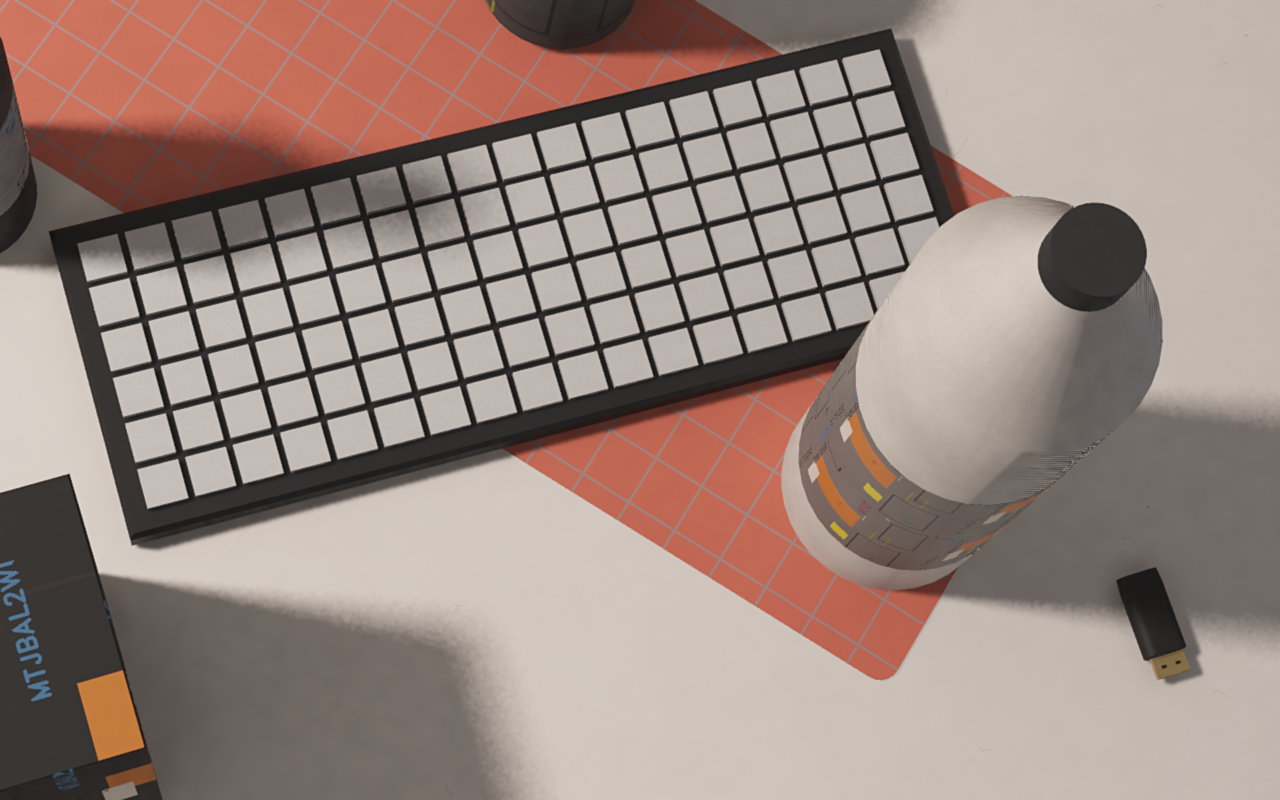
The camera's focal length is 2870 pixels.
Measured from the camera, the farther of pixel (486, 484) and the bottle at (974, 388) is pixel (486, 484).
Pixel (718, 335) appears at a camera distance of 116 centimetres.
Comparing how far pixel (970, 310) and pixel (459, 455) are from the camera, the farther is pixel (459, 455).
